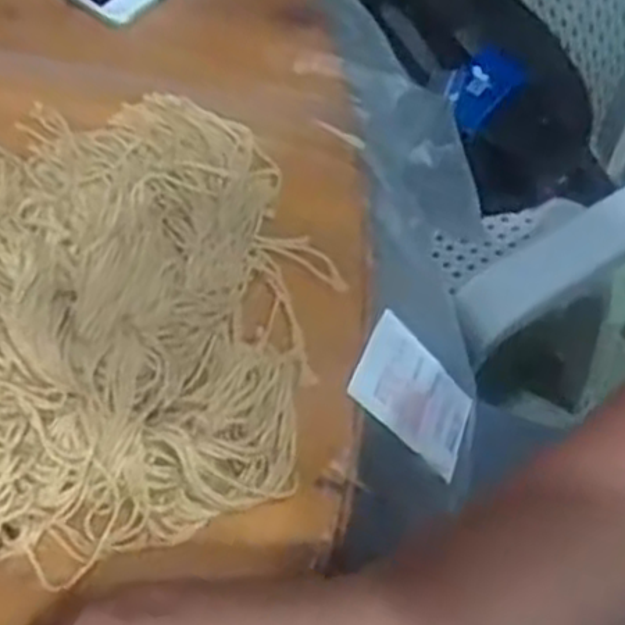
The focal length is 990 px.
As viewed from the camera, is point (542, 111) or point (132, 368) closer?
point (132, 368)

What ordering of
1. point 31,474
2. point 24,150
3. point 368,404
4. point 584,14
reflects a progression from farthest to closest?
1. point 584,14
2. point 24,150
3. point 368,404
4. point 31,474

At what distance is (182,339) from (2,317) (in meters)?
0.07

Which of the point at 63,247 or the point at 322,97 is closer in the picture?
the point at 63,247

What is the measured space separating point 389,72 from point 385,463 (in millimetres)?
216

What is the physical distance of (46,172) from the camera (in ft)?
1.54

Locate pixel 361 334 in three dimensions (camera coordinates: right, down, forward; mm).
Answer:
(22, 10, 442)

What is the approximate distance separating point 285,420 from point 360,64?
20.7 centimetres

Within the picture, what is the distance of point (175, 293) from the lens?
42.0 centimetres

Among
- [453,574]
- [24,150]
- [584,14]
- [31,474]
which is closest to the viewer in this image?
[453,574]

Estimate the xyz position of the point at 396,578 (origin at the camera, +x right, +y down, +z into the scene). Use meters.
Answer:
(0.025, 0.080, 0.299)

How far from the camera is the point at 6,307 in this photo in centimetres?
41.0

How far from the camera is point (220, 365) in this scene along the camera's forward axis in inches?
16.95

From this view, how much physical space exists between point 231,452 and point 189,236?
4.03 inches

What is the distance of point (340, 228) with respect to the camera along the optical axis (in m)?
0.47

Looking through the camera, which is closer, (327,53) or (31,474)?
(31,474)

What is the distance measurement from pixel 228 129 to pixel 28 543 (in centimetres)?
21.3

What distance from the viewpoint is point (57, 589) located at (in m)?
0.39

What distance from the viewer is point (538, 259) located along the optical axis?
64.6cm

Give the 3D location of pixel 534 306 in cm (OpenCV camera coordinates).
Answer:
(14.4, -0.4, 63.9)

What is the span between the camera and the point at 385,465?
0.42 metres

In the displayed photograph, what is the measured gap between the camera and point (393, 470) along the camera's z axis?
42.5cm

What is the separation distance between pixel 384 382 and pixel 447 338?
59mm
